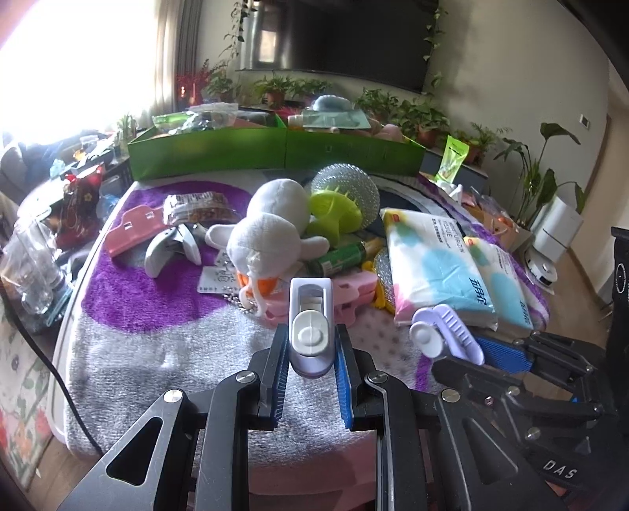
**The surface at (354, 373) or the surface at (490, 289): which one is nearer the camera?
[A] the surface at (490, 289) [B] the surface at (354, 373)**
[B] the surface at (354, 373)

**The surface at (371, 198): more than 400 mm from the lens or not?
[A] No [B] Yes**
[A] No

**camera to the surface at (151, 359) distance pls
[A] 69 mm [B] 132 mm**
[B] 132 mm

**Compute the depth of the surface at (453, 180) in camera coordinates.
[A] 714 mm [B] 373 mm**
[A] 714 mm

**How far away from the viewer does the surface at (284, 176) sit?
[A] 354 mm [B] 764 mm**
[A] 354 mm

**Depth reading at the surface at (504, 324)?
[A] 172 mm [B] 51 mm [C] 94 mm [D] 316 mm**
[A] 172 mm

